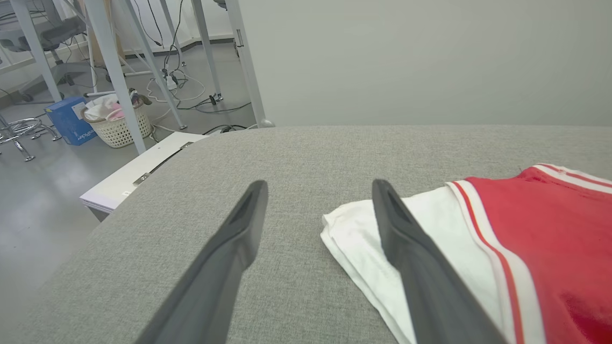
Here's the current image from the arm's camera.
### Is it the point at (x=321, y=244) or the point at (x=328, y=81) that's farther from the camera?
point at (x=328, y=81)

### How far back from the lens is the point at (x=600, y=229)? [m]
0.172

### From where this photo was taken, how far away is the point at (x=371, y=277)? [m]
0.170

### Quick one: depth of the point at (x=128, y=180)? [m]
0.672

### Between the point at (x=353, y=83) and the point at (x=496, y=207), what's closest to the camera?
point at (x=496, y=207)

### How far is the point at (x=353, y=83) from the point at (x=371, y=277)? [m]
0.472

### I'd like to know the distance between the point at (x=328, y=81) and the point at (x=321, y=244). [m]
0.449

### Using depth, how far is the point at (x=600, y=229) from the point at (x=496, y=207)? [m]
0.068

